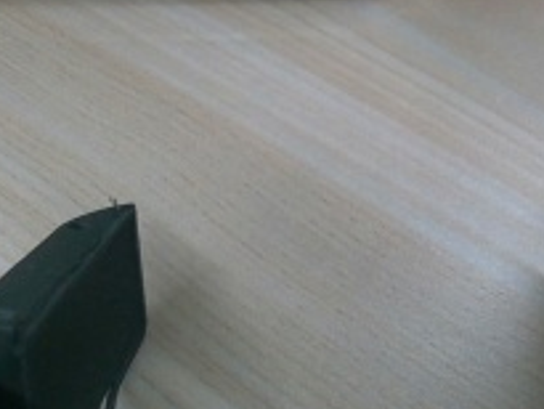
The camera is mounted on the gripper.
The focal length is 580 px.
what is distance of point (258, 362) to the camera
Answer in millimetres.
101 mm

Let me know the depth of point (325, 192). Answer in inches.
5 in

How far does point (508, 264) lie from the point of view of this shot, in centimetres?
11 cm

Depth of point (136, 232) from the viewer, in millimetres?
88 mm

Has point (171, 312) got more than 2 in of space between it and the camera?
Yep

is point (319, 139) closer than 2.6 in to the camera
Nope

